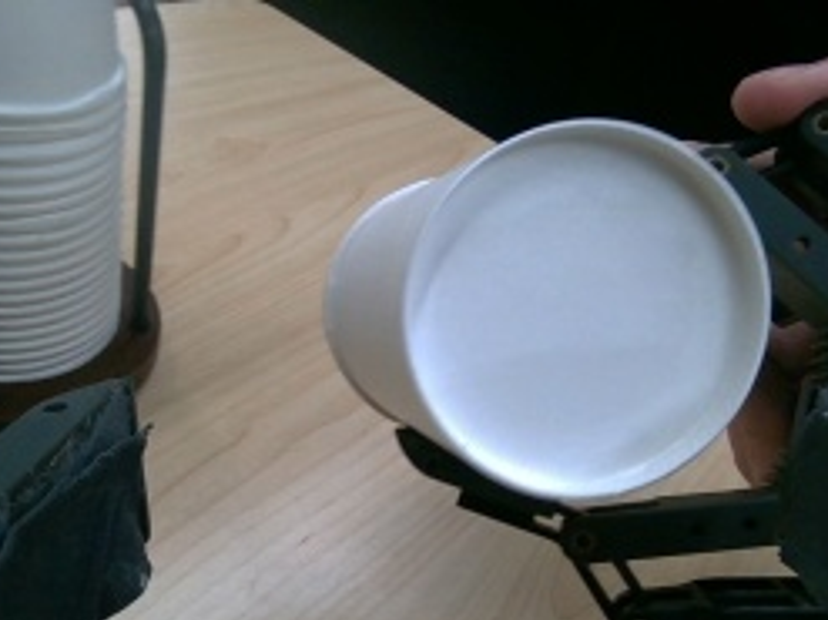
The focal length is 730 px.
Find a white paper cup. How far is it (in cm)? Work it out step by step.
Pixel: (548, 283)
Edge pixels: (483, 159), (635, 488)
Span in the image = sqrt((635 - 483)^2 + (488 - 159)^2) = 362 px
Physical span: about 5.2 cm
Depth = focal length * physical span / span in the image = 730 * 5.2 / 362 = 10.5 cm
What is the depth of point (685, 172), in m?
0.106
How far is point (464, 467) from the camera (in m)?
0.165
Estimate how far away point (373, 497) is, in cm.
27.1
